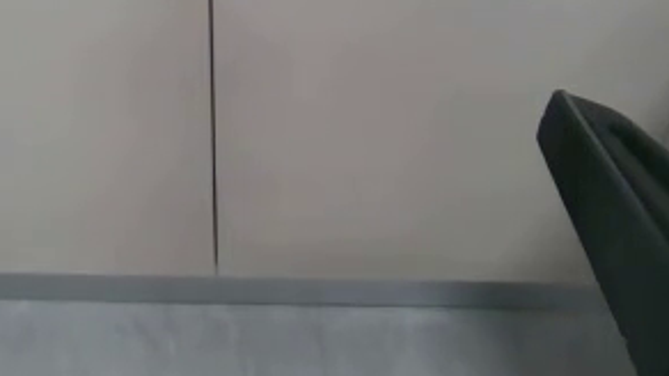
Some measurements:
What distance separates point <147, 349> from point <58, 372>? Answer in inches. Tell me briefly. About 4.0 inches apart.
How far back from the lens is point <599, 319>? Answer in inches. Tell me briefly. About 37.1 inches.
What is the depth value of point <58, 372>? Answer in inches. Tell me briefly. I'd say 31.1 inches.
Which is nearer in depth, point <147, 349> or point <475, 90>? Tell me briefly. Point <475, 90> is closer to the camera.
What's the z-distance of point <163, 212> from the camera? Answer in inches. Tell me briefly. Approximately 28.2 inches.
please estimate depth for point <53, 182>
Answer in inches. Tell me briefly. Maybe 26.6 inches.
